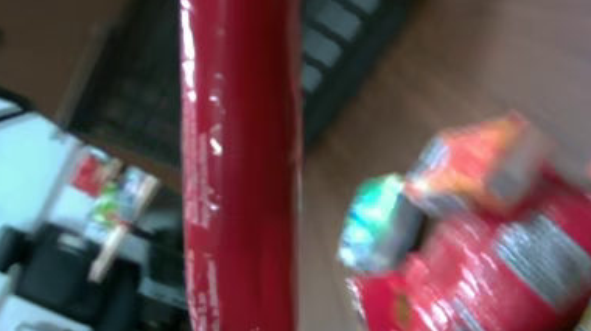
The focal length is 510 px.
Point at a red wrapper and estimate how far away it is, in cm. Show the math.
Position in the image: (241, 148)
Edges: (184, 192), (297, 192)
Span in the image = 297 - 184 = 113 px
True span ≈ 1.4 cm
Distance = focal length · true span / span in the image = 510 · 1.4 / 113 = 6.3 cm
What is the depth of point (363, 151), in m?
0.511
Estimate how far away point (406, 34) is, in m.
0.535
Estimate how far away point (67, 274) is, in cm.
261.9
